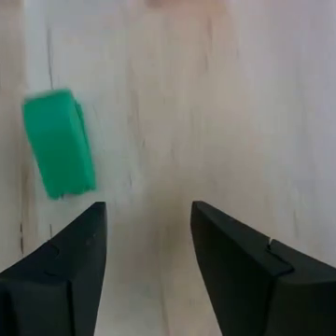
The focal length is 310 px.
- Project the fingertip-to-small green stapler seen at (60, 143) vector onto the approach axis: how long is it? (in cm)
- 0.9 centimetres.
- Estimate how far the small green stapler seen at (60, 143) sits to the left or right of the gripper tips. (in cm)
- Left 3.4 centimetres.
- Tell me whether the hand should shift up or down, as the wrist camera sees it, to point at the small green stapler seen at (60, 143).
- Up.
